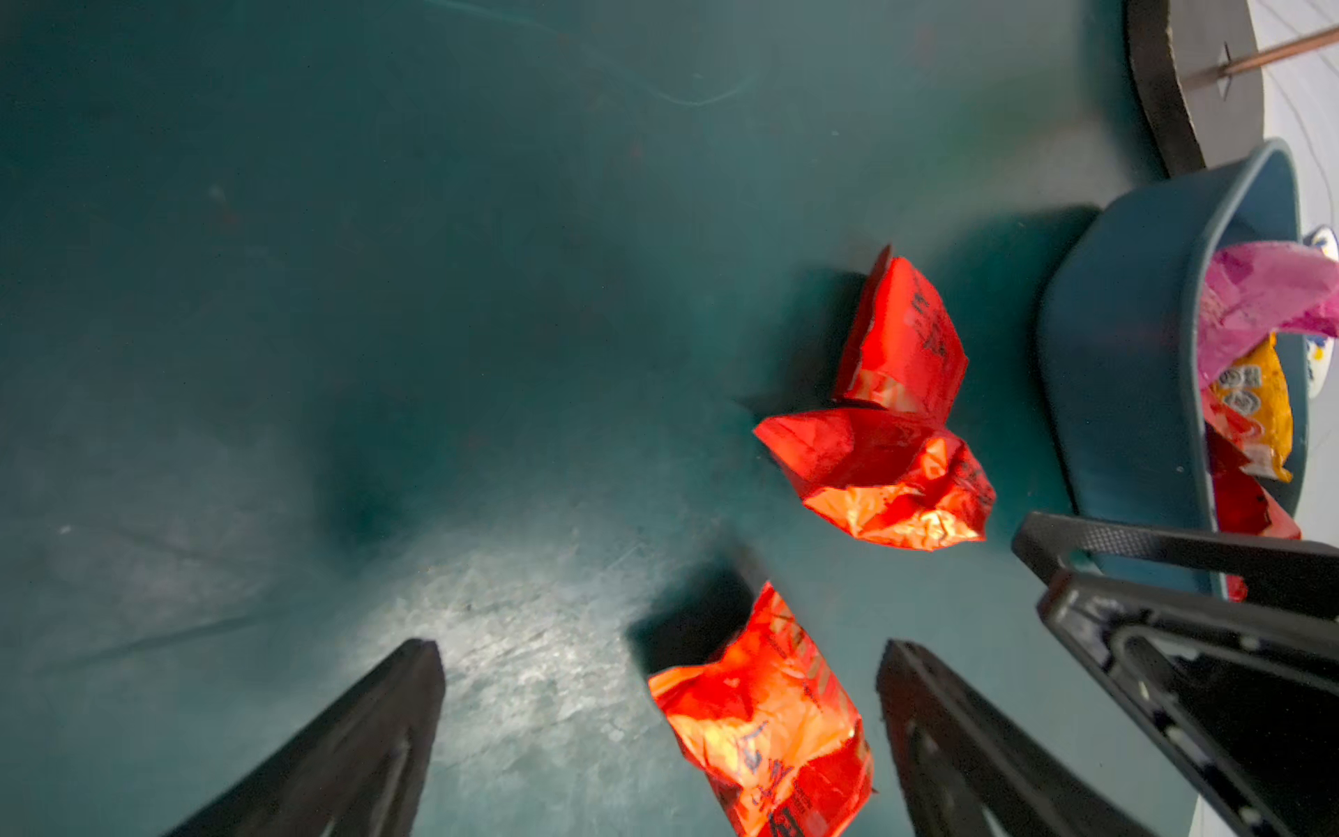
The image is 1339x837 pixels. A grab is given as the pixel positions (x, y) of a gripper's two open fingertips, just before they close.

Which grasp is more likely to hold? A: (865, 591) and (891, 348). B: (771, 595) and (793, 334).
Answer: A

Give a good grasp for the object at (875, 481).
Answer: [[849, 565], [853, 377]]

